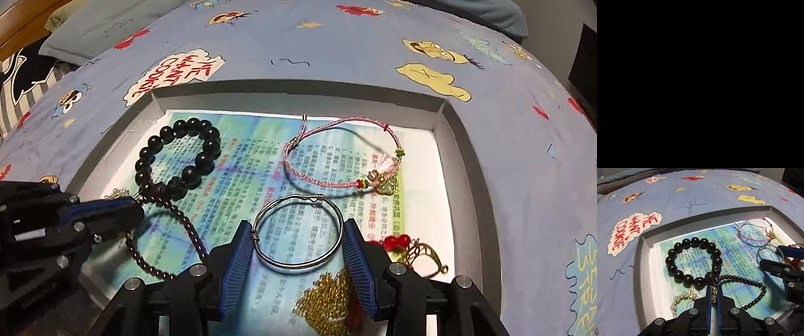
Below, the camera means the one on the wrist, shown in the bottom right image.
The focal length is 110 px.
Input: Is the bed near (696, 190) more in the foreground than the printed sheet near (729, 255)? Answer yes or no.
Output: no
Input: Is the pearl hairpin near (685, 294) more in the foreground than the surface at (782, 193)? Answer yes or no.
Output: yes
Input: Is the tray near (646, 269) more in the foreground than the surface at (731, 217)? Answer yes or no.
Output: yes
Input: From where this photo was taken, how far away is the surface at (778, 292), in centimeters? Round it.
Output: It's 12 cm away.
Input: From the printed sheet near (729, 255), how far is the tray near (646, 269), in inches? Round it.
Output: Approximately 5 in.
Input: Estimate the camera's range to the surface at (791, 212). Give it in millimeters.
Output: About 277 mm.
